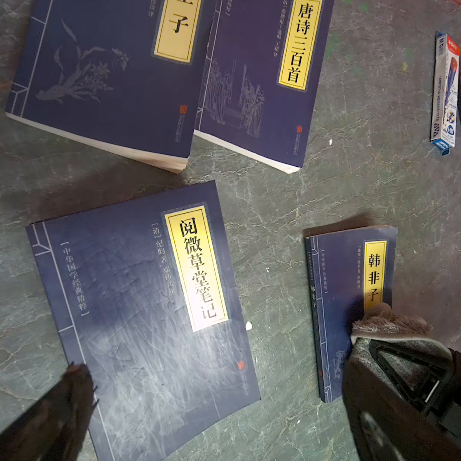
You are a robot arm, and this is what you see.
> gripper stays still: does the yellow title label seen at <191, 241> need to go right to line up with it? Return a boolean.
true
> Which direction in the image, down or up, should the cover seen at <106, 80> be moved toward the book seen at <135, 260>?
down
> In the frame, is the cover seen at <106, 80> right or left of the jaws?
left
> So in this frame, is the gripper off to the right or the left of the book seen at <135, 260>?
right
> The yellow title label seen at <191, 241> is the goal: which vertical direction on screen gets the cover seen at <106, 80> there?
down
